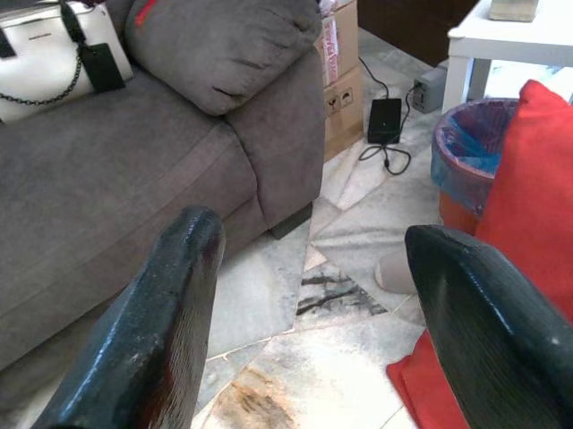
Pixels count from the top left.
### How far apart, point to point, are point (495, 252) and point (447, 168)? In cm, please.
Estimated: 70.3 cm.

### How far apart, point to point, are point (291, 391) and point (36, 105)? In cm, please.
Estimated: 78.1 cm.

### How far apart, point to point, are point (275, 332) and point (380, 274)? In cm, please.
Estimated: 26.9 cm.

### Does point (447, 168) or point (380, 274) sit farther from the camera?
Looks like point (380, 274).

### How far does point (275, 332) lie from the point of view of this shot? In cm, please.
It's roughly 81.1 cm from the lens.

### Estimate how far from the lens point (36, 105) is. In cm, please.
That's 74.3 cm.

